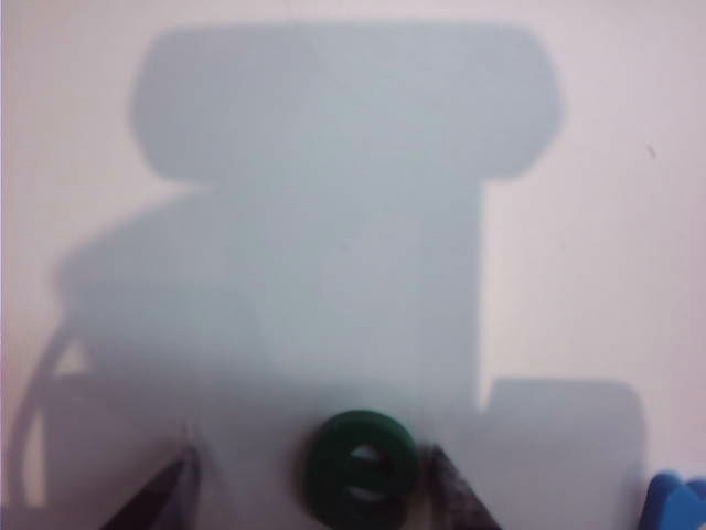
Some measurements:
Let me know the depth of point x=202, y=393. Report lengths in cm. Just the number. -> 9.6
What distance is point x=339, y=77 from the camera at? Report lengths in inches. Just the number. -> 3.5
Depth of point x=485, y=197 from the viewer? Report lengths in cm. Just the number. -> 9.1
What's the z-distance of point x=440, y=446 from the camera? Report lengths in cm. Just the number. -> 9.5
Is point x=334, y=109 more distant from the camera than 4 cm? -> Yes.
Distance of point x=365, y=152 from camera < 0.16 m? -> Yes.
